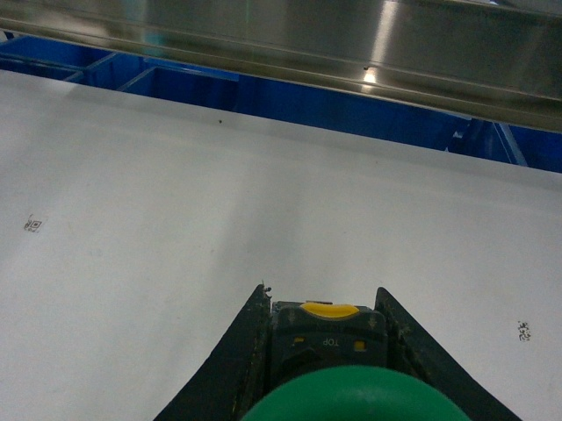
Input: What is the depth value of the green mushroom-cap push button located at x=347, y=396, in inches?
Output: 2.2 in.
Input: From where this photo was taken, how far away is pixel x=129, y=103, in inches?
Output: 18.2 in.
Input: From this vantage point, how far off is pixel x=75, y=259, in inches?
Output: 12.3 in.
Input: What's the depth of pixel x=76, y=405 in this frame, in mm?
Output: 240 mm.
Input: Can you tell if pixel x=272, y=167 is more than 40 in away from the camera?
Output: No.
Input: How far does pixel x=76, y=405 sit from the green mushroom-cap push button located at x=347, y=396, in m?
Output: 0.260 m.
